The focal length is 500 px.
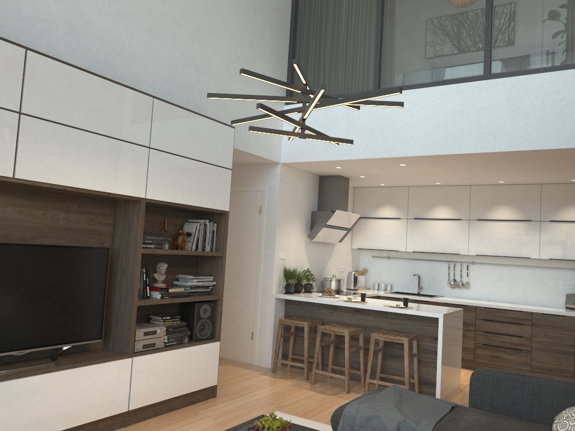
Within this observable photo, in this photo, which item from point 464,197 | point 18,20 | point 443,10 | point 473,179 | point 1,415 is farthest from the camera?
point 464,197

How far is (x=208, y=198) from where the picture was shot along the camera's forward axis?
4.36 meters

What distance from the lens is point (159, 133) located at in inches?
153

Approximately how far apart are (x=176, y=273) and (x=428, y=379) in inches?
107

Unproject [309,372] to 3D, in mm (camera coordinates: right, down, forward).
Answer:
(252, 1785, 5665)

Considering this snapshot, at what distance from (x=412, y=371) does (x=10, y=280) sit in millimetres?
3791

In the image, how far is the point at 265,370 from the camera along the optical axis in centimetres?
562

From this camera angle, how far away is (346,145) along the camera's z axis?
5.49 metres

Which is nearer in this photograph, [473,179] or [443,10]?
[443,10]

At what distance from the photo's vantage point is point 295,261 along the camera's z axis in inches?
246

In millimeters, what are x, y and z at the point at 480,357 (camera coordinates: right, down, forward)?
(2423, 1783, 6238)

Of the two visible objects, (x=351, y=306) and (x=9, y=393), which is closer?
(x=9, y=393)

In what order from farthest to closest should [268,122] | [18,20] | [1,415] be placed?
[268,122] > [18,20] > [1,415]

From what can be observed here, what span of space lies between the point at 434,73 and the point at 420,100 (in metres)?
0.31

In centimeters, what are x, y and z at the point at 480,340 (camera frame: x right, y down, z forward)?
(243, 158, 626)

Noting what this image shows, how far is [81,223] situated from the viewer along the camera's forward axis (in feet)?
12.1

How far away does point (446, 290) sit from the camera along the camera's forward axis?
23.3ft

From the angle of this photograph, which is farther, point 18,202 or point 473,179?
point 473,179

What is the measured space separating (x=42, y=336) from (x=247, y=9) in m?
3.85

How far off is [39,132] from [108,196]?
0.67 metres

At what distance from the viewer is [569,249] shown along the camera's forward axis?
19.9 feet

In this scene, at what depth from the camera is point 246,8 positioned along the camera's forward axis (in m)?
5.34

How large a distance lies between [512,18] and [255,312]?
13.5ft
